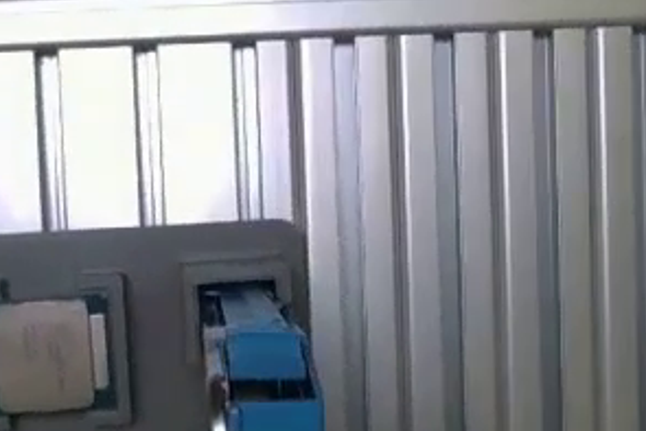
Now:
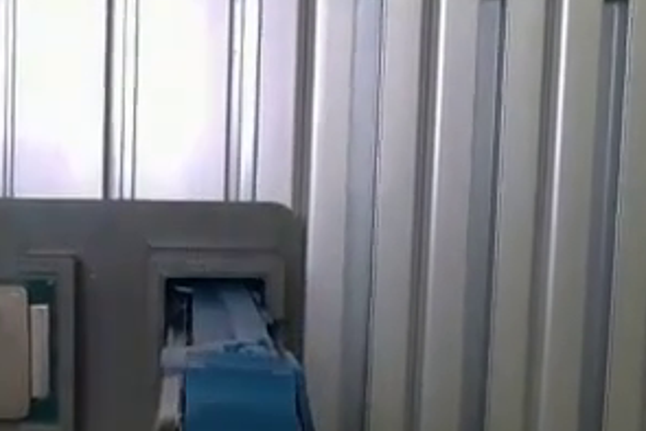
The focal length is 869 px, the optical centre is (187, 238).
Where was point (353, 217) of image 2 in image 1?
[343, 226]
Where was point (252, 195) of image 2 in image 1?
[261, 214]
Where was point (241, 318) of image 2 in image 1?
[260, 307]
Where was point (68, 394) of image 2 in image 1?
[124, 385]
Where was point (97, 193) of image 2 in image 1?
[135, 221]
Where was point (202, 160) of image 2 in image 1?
[218, 189]
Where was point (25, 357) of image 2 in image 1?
[88, 357]
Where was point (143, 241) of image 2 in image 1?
[175, 257]
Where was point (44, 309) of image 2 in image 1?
[101, 317]
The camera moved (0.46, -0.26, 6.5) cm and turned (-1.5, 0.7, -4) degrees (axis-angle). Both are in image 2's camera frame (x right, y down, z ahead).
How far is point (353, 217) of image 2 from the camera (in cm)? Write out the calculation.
Match in image 1: (343, 226)
Lens distortion: small
Without the rotation = (343, 226) rotated by (1.5, -0.7, 4) degrees = (333, 214)
Parallax in x = 333 - 353 = -20 px
Pixels from centre = 333 - 187 = 146 px
Depth = (focal length × move right - pixels from centre × move ahead) / parallax = (869 × 0.46 - 146 × 6.5) / (-20) = (399.74 - 949) / (-20) = -549.26 / (-20) = 27.5 cm
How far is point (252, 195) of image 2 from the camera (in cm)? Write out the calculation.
Match in image 1: (261, 214)
Lens distortion: small
Without the rotation = (261, 214) rotated by (1.5, -0.7, 4) degrees = (253, 196)
Parallax in x = 253 - 252 = 1 px, too small to triangulate
Depth ≈ 27.7 cm
